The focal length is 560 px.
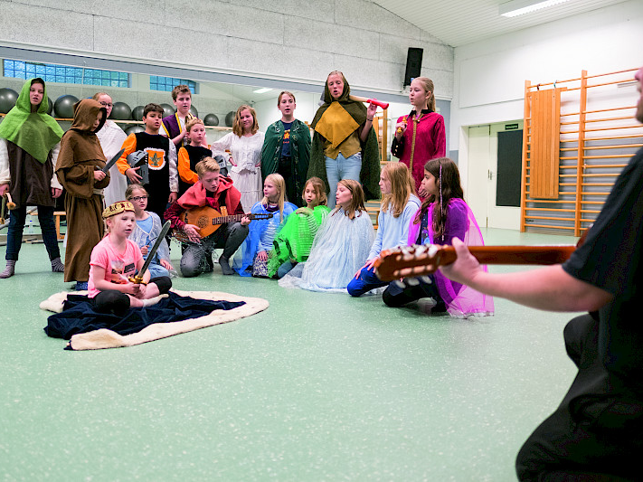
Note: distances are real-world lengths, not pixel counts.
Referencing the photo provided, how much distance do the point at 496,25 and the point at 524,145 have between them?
2066 mm

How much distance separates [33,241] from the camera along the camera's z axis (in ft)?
22.1

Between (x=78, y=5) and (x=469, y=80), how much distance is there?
653cm

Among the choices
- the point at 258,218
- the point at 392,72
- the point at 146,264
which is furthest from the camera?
the point at 392,72

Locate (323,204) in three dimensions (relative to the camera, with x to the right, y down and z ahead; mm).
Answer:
(14, -294, 4571)

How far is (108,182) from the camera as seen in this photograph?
398 centimetres

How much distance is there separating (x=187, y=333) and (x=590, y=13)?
825cm

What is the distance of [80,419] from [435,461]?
1.01m

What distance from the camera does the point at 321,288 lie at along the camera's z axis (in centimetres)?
396

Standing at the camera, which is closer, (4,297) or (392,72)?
(4,297)

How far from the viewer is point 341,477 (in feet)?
4.31

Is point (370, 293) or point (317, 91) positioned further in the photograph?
point (317, 91)

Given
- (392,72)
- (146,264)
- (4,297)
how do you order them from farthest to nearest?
(392,72) → (4,297) → (146,264)

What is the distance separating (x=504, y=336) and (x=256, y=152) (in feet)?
10.2

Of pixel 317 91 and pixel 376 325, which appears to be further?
pixel 317 91

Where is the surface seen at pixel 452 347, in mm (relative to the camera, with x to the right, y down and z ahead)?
(573, 467, 2470)

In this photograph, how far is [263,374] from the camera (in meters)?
2.06

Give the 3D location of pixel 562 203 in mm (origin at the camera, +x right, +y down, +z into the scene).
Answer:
(3748, -590, 8801)

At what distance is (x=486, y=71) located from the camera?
9889 mm

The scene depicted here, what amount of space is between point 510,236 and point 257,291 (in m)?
5.39

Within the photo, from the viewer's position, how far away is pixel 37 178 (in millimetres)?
4175

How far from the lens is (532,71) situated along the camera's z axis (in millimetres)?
9210

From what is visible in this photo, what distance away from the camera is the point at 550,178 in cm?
878
